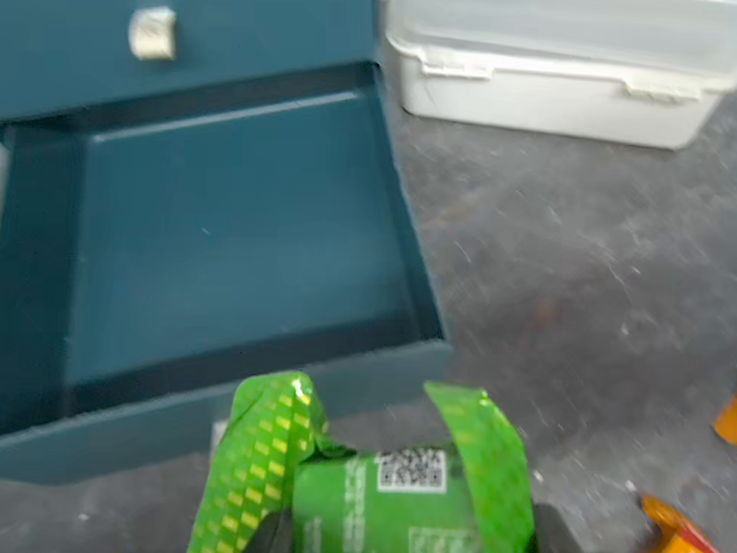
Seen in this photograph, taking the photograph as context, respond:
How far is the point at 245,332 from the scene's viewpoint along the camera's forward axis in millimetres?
263

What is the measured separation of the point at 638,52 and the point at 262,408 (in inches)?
14.02

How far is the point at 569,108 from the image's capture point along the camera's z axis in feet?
1.246

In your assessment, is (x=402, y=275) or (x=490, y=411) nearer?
(x=490, y=411)

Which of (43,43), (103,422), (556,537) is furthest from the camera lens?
(43,43)

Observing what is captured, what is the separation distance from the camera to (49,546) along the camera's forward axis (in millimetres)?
290

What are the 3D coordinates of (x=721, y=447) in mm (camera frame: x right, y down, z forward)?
(212, 96, 283)

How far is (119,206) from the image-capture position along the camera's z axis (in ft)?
0.977

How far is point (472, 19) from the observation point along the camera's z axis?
34.0 cm

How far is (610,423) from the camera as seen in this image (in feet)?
0.968

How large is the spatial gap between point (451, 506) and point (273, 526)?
0.033m

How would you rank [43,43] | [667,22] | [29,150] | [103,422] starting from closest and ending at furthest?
[103,422]
[43,43]
[29,150]
[667,22]

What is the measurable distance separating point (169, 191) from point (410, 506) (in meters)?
0.265

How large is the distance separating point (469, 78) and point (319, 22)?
0.177 meters

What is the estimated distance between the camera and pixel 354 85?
32.2 centimetres

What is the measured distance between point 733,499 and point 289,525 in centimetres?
29.5

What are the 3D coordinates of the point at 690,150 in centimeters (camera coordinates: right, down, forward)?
(27.3, -10.0, 39.7)

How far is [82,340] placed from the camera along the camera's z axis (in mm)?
265

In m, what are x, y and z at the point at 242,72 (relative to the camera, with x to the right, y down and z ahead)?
(-0.059, -0.091, 0.237)

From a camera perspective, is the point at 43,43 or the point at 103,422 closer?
the point at 103,422

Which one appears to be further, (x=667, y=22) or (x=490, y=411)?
(x=667, y=22)

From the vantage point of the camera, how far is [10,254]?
237 millimetres
